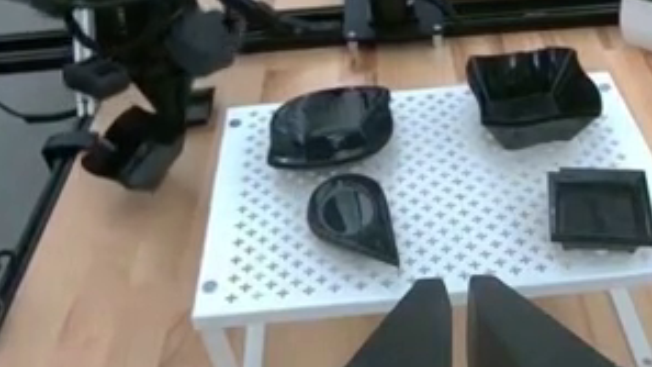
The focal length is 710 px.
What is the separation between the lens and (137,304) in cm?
63.2

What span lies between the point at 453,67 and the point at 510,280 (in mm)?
466

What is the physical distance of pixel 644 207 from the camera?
0.427 m

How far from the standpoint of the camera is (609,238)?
0.413 m

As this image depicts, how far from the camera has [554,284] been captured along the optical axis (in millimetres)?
420

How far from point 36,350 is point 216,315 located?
0.248 m

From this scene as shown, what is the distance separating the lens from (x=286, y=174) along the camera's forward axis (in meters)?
0.521

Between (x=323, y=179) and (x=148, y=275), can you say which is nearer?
(x=323, y=179)

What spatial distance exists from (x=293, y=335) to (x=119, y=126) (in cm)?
27.0

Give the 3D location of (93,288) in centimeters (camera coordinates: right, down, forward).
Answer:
(-20.4, 9.4, 65.1)

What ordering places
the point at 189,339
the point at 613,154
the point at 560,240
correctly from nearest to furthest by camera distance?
the point at 560,240
the point at 613,154
the point at 189,339

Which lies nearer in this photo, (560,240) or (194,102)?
(560,240)

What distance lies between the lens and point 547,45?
0.857 metres

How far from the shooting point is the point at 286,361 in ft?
1.858

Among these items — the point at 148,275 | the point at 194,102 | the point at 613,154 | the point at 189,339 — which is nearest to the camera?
the point at 613,154

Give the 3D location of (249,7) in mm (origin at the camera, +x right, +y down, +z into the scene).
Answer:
(-93, -217, 893)

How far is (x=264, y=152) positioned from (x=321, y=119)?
0.054 metres

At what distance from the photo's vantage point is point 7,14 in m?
2.783

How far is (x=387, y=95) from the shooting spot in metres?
0.533

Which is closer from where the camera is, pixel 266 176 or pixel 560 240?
pixel 560 240

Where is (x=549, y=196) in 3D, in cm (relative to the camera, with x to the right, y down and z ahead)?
(14.4, 0.9, 44.3)

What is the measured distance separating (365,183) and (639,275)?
0.182 m

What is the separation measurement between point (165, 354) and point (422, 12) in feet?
1.749
